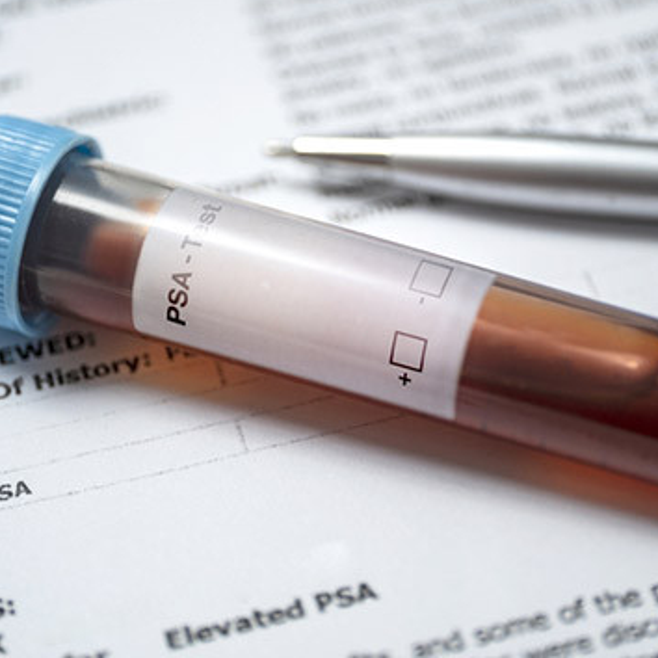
1. how far away is the vial label at [307, 300] from the camera in this shot
18.0 cm
2. How much distance separates the camera from the surface at [106, 34]?
22.4 cm
3. How much is the distance from the surface at [391, 315] to the vial label at [307, 300]?
0.9 cm
4. Q: distance between the surface at [103, 417] and the surface at [106, 34]?
5.8 cm
5. Has the surface at [103, 417] got more than 10 cm of space between it and the camera? Answer yes or no.
yes
